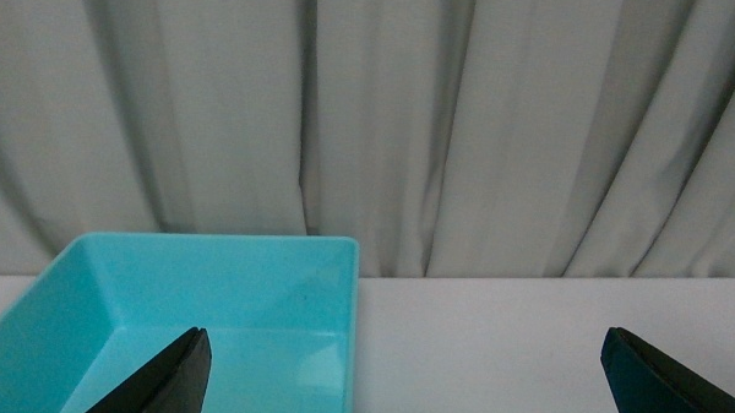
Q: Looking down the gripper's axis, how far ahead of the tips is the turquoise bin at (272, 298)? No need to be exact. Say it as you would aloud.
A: eleven inches
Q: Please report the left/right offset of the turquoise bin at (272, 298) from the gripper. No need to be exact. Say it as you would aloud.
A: three inches to the left
